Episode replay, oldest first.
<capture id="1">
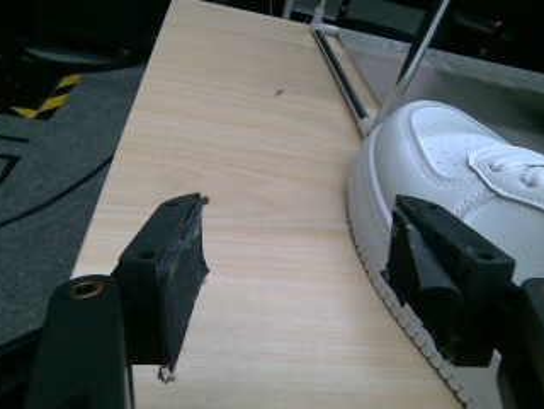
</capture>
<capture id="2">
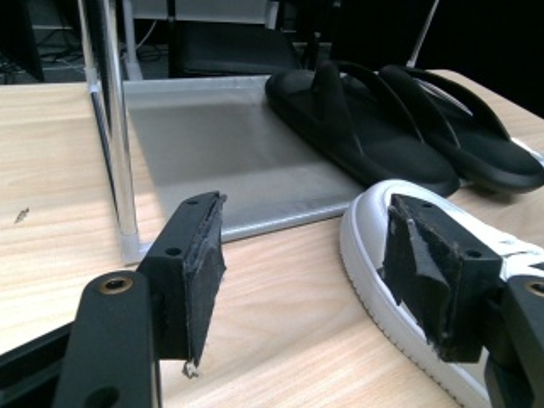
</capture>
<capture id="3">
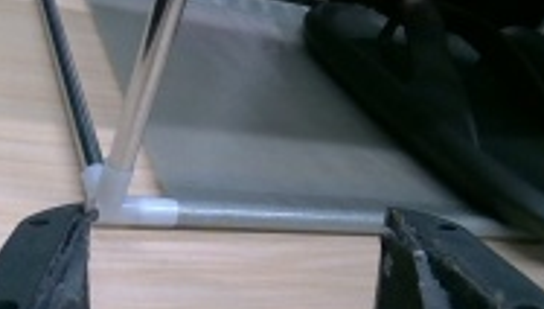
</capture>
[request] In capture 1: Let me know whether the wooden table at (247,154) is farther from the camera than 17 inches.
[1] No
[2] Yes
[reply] 1
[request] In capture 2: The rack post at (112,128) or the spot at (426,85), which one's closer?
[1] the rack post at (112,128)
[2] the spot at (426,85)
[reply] 1
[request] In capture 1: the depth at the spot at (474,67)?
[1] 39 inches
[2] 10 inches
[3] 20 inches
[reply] 3
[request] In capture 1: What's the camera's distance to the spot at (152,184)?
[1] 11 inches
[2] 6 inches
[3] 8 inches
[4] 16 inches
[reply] 3
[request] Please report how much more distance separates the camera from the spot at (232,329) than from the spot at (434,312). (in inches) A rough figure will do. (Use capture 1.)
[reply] 3 inches
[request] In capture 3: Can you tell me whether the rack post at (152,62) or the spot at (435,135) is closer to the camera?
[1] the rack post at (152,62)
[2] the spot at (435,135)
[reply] 1
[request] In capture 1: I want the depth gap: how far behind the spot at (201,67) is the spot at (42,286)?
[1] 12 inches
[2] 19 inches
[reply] 2
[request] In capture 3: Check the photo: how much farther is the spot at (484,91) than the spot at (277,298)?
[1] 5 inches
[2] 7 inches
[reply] 2
